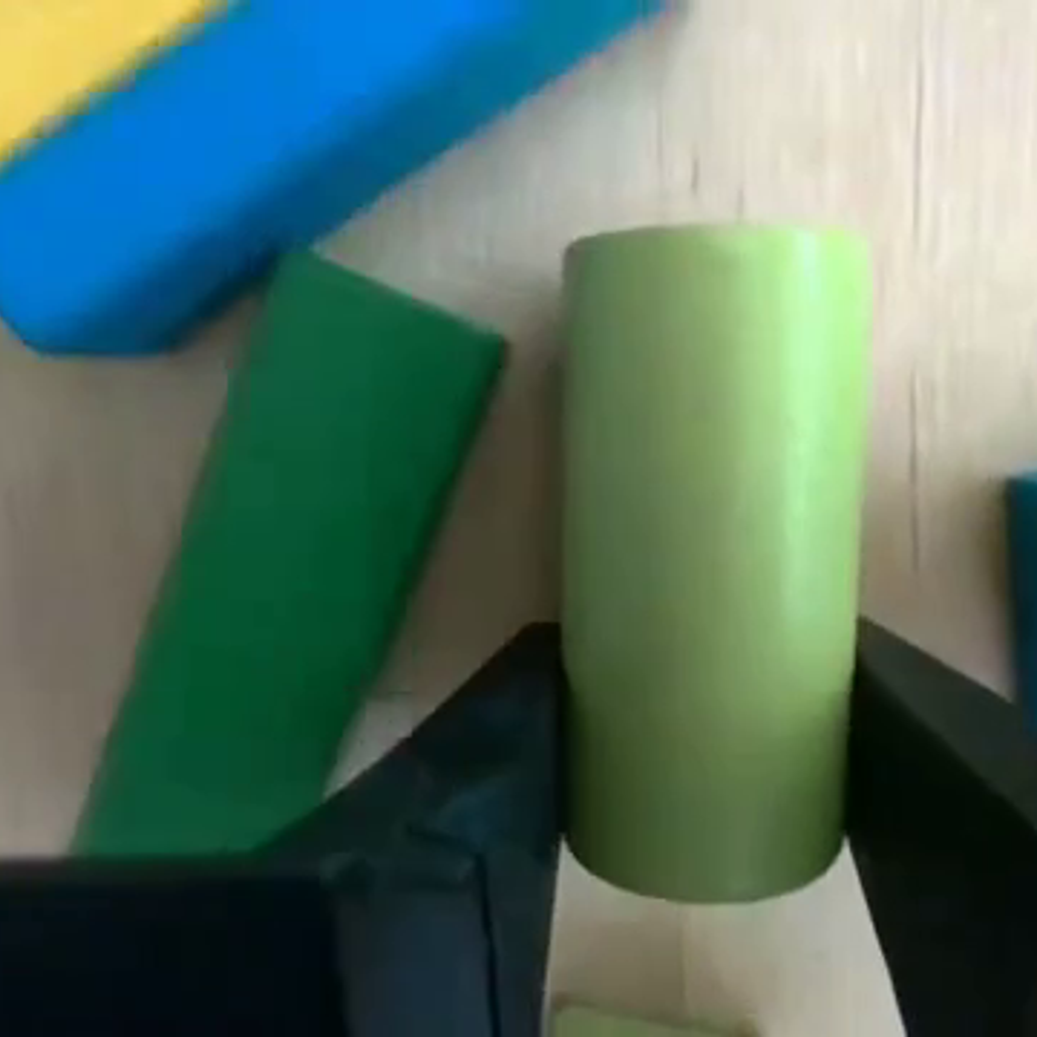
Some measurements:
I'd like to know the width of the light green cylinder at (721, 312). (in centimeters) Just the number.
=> 2.7
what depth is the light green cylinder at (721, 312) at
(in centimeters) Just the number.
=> 7.9
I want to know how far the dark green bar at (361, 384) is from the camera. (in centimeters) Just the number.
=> 9.3
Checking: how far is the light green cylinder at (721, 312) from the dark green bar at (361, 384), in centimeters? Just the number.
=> 3.7
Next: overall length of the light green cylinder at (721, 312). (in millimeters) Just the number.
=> 59
